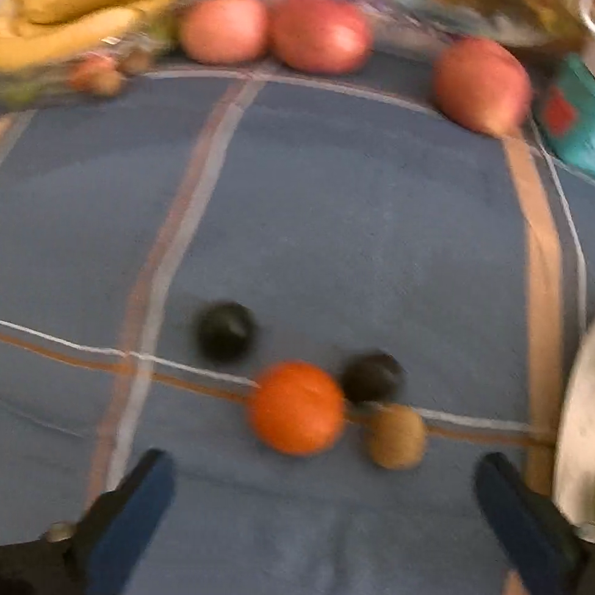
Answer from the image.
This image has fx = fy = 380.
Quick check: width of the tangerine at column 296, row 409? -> About 3.5 cm.
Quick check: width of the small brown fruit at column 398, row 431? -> About 2.3 cm.
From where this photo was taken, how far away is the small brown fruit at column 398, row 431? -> About 14.0 cm.
